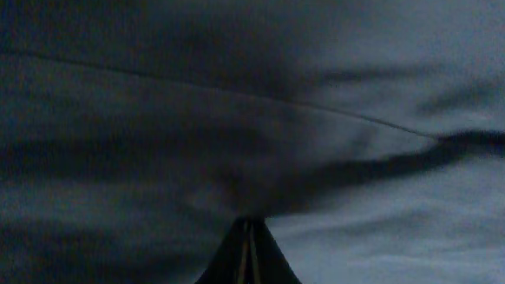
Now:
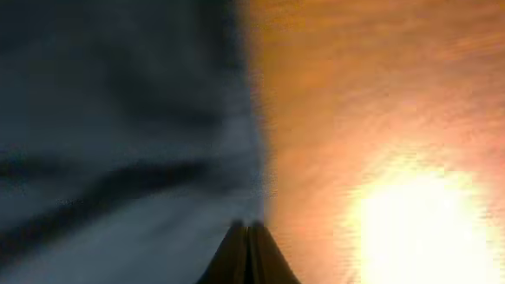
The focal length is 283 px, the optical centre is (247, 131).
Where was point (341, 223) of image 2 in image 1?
out of view
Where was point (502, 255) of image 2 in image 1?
out of view
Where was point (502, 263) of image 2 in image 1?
out of view
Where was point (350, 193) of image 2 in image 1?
out of view
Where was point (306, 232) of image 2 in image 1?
out of view
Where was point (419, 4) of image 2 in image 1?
out of view
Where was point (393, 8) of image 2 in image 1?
out of view
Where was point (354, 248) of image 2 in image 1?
out of view
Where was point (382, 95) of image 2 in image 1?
out of view
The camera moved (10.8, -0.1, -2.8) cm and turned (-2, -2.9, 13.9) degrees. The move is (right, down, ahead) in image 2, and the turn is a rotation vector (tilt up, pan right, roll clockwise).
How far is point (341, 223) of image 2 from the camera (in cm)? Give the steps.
Same point in image 1: out of view, so can't triangulate
Estimated depth: about 13.2 cm
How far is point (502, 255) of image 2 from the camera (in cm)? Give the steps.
Same point in image 1: out of view, so can't triangulate
Estimated depth: about 12.9 cm
